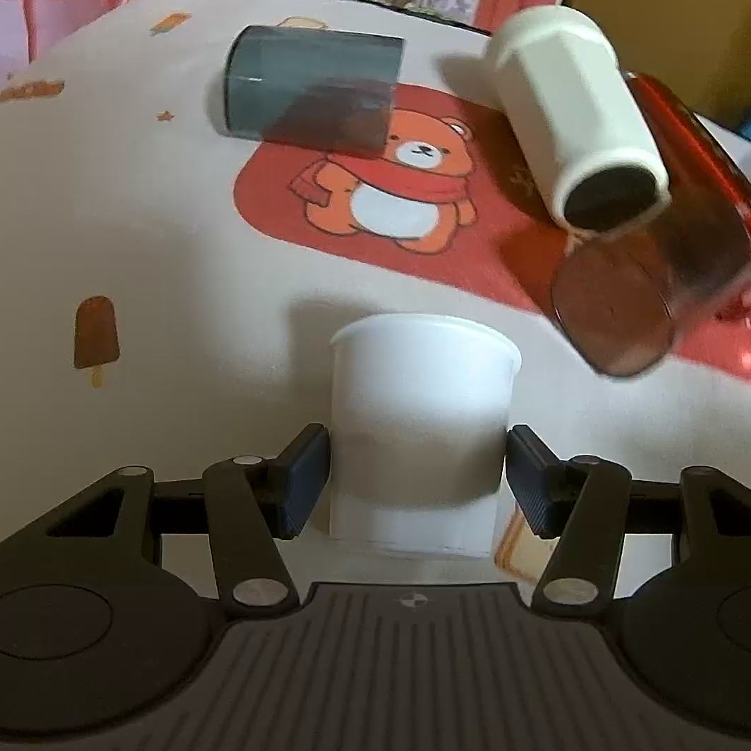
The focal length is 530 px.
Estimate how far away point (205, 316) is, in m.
0.210
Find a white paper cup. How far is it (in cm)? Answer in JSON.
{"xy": [422, 386], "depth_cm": 13.5}
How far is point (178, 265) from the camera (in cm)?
22.3
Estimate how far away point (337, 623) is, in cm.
5.4
